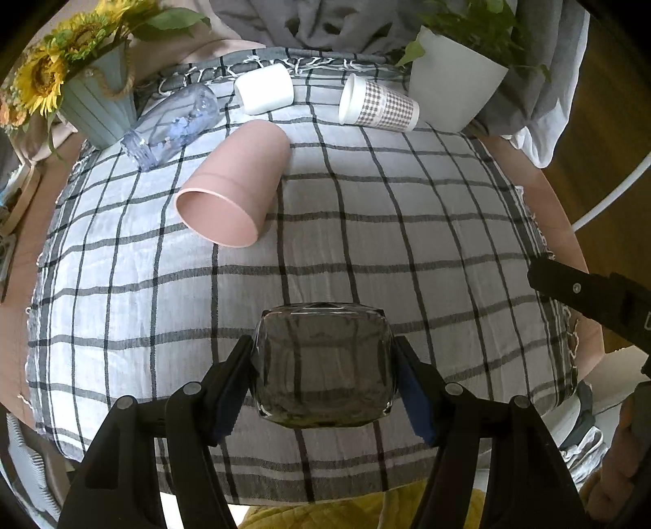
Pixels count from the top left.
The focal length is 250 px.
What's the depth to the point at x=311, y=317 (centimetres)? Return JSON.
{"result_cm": 10.1}
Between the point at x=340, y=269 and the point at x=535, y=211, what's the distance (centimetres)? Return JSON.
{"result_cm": 32.5}
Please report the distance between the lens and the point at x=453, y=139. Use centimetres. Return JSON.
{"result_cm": 30.8}
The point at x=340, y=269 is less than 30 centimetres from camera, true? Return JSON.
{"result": true}
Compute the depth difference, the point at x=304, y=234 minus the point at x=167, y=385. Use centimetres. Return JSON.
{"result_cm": 6.4}
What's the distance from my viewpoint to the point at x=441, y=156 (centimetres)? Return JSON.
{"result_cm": 28.6}
